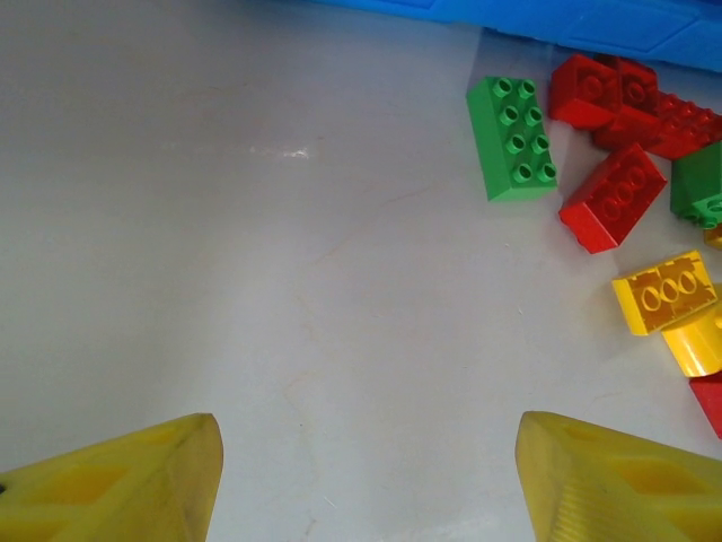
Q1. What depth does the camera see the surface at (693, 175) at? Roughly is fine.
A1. 0.28 meters.

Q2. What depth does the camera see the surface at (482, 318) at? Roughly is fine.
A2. 0.22 meters.

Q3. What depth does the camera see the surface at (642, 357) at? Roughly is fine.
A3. 0.25 meters.

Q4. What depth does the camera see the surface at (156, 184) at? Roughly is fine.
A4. 0.19 meters.

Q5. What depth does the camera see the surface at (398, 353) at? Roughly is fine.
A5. 0.21 meters.

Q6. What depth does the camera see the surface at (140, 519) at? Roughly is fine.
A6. 0.06 meters.

